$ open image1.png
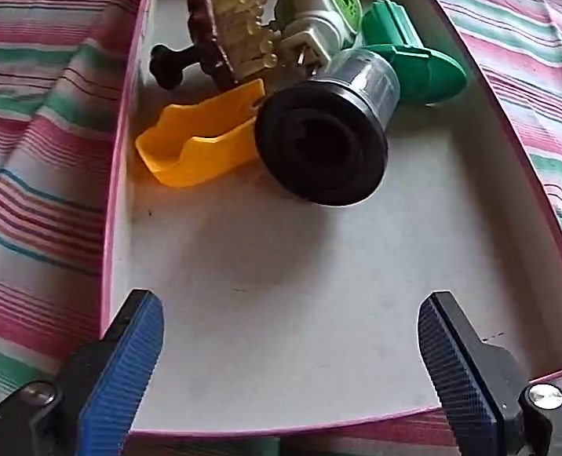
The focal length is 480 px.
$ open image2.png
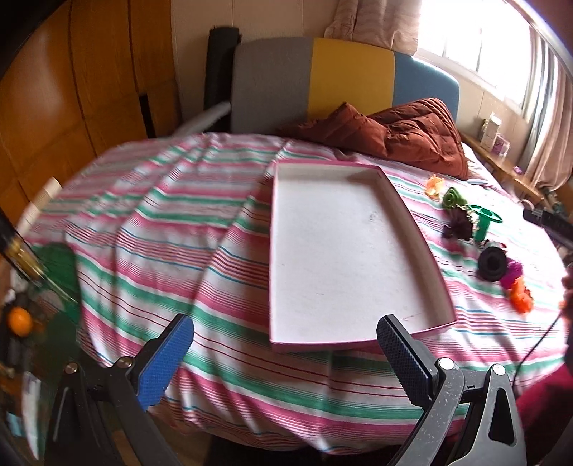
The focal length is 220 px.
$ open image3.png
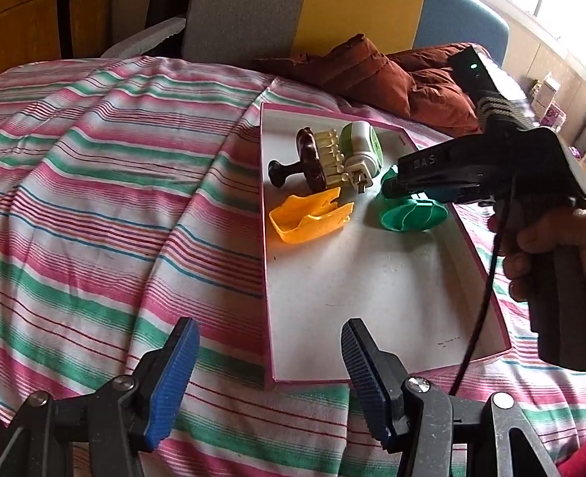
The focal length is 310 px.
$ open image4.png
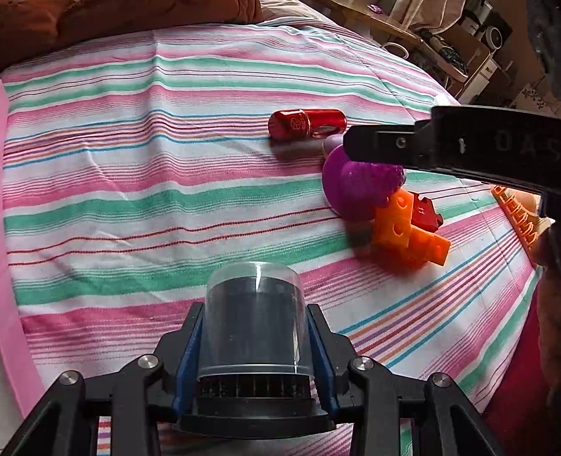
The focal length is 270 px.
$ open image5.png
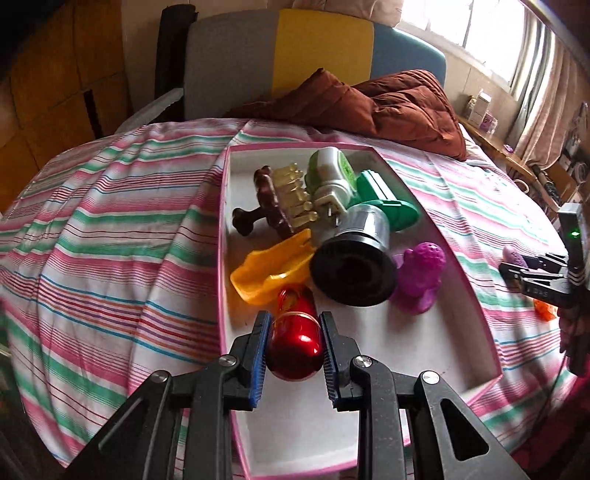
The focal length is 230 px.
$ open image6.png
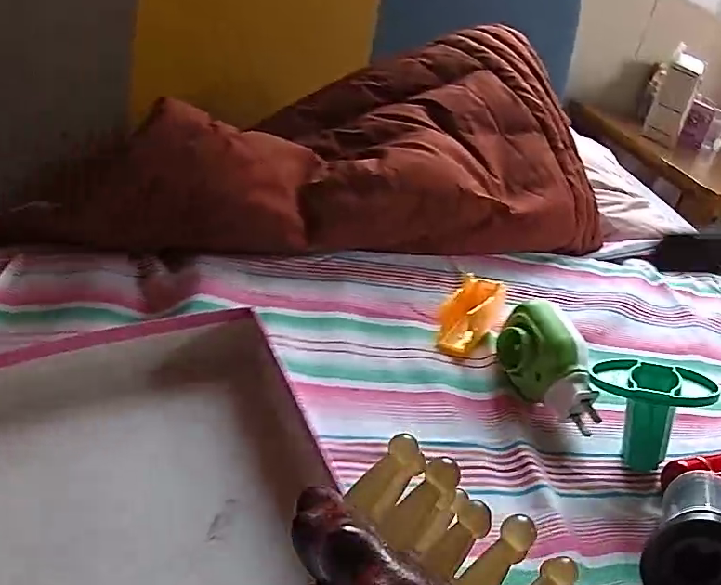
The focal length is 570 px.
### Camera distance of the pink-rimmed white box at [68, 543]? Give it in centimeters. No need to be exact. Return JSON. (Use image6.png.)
{"value_cm": 20}

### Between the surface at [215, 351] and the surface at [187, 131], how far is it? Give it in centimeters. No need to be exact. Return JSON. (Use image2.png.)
{"value_cm": 74}

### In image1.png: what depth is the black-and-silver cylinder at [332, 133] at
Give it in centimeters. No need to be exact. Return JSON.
{"value_cm": 20}

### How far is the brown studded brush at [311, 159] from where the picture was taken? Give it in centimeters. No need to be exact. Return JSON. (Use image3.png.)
{"value_cm": 24}

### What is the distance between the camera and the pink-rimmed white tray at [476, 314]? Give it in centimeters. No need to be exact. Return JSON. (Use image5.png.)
{"value_cm": 13}

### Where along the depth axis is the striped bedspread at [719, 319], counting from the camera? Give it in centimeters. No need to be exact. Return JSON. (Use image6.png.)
{"value_cm": 48}

